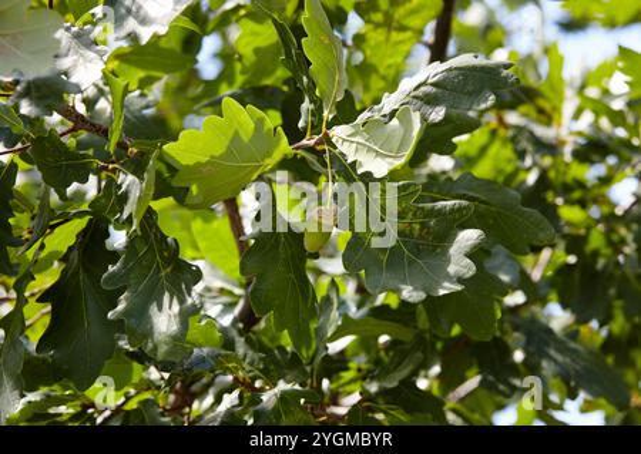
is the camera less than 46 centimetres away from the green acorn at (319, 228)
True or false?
false
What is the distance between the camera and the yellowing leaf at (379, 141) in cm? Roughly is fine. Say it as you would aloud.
ninety-one centimetres
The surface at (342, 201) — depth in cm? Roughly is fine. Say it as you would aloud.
ninety-four centimetres
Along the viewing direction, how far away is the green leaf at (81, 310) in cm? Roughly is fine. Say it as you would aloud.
one hundred centimetres
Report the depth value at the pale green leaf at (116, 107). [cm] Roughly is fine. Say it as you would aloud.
ninety-four centimetres
